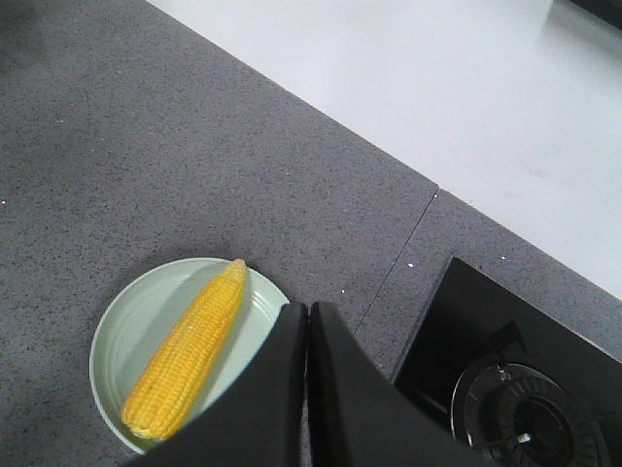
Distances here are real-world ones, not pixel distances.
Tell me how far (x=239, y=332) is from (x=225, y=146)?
25.8 cm

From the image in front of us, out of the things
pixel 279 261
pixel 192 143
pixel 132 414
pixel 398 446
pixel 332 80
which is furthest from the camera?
pixel 332 80

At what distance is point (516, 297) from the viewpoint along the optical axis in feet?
2.019

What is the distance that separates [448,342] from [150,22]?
0.614m

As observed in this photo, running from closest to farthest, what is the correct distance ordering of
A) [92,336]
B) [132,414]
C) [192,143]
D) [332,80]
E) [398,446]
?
[398,446] < [132,414] < [92,336] < [192,143] < [332,80]

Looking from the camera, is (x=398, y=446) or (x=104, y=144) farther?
(x=104, y=144)

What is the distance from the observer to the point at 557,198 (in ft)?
2.010

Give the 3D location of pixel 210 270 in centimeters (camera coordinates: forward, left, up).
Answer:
(50.3, 10.4, -5.3)

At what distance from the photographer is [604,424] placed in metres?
0.537

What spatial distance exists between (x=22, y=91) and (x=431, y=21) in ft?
1.619

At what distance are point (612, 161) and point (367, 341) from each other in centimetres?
34.4

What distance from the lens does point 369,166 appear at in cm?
68.0

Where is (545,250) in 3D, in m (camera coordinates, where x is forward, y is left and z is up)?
(0.673, -0.328, -0.042)

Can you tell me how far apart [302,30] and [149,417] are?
49.9 centimetres

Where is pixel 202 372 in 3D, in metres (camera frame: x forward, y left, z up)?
(0.425, 0.095, -0.134)

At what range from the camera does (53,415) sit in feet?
1.318

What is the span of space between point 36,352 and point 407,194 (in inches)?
18.65

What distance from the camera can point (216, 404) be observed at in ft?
0.241

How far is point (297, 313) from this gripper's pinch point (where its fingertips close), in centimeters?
1.6

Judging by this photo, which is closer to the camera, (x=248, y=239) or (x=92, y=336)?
(x=92, y=336)

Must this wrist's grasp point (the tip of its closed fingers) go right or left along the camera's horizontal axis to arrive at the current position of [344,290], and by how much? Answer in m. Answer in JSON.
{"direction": "right", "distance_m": 0.039}

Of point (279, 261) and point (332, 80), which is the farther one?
point (332, 80)

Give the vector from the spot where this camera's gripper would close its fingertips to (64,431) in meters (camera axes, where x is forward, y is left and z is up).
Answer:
(0.277, 0.201, -0.143)

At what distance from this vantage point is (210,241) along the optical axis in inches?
21.22

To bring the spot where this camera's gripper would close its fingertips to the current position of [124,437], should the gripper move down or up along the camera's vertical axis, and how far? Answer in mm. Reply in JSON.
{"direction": "down", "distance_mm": 145}

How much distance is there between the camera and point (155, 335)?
18.05 inches

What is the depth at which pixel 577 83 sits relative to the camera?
514 millimetres
